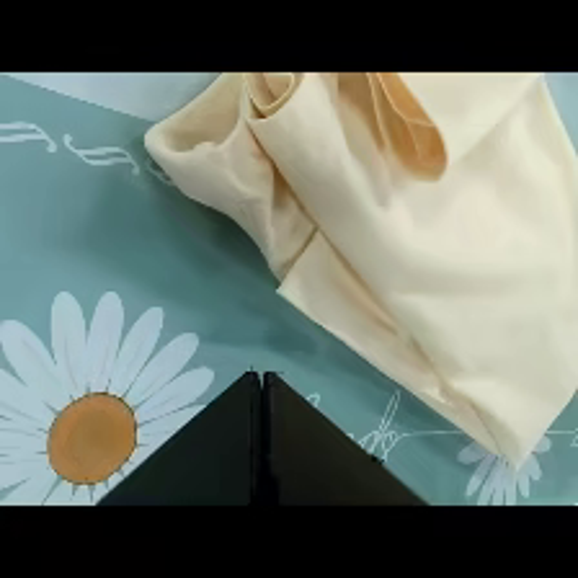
| distance from camera to the surface at (x=285, y=254) | 284 millimeters |
| sensor-to-surface at (x=176, y=416) distance | 274 millimeters |
| the surface at (x=285, y=199) depth | 279 millimeters |
